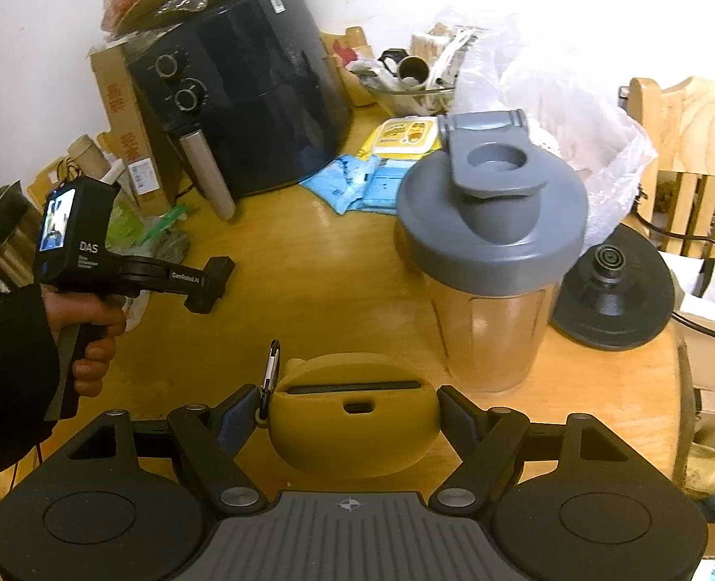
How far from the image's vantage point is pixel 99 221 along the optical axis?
0.236 m

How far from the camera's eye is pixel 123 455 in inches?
2.34

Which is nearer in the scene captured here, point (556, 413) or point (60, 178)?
point (556, 413)

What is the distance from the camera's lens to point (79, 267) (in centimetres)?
21.8

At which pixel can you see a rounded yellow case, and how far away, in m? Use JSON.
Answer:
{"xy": [354, 433], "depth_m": 0.106}

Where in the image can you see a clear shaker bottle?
[491, 305]

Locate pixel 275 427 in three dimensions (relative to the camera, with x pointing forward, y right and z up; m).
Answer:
(0.109, -0.026, -0.043)

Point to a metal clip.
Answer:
(270, 364)

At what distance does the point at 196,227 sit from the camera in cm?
54.5

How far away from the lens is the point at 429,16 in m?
0.547

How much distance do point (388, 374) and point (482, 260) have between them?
57 mm

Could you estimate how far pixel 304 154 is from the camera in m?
0.499

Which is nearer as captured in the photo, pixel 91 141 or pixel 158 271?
pixel 158 271

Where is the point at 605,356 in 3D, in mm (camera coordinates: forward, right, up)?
(256, 209, -54)

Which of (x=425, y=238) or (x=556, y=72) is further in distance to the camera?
(x=556, y=72)

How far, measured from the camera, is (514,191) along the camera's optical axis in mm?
108

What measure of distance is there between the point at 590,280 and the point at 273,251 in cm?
35.5

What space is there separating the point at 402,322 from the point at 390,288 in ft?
0.142

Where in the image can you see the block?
(214, 276)

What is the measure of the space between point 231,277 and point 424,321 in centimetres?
24.7

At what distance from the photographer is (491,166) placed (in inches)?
5.04
